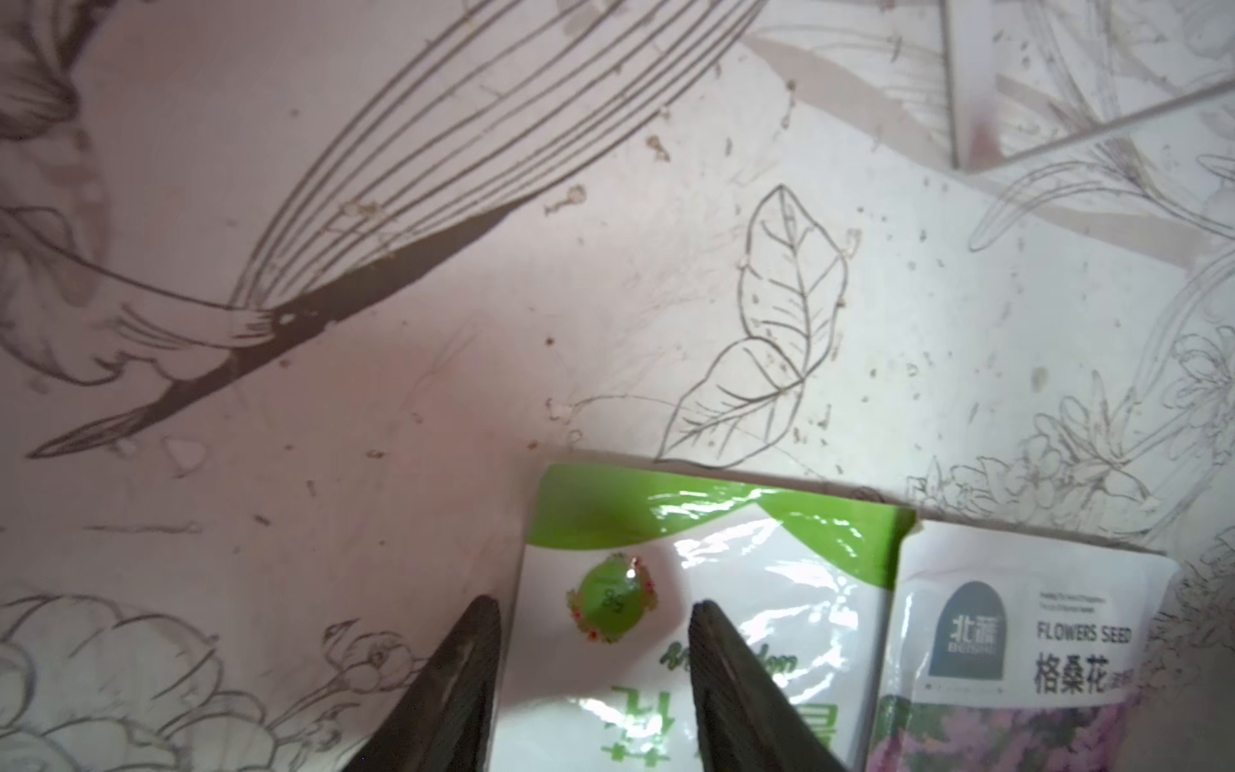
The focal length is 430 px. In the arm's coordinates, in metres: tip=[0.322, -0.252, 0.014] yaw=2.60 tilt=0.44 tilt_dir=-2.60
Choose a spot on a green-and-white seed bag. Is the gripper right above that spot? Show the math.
Green-and-white seed bag: pixel (709, 575)
Going straight down, the gripper lands at: (595, 616)
Gap right in the picture ≈ 0.028 m
Gap up in the picture ≈ 0.006 m
Picture right, in the arm's axes = (cos(yaw), sin(yaw)) = (cos(2.60), sin(2.60)) = (-0.857, 0.516)
Picture up, in the arm's axes = (-sin(yaw), cos(yaw)) = (-0.516, -0.857)
Move = gap right × picture right + gap up × picture up = 0.028 × (-0.857, 0.516) + 0.006 × (-0.516, -0.857) = (-0.027, 0.009) m
Target = tip + move = (0.322, -0.252) + (-0.027, 0.009) = (0.295, -0.243) m
Distance to move = √((-0.027)² + 0.009²) = 0.028 m
Lined up (within 0.02 m)? 0.028 ≥ 0.02, so no
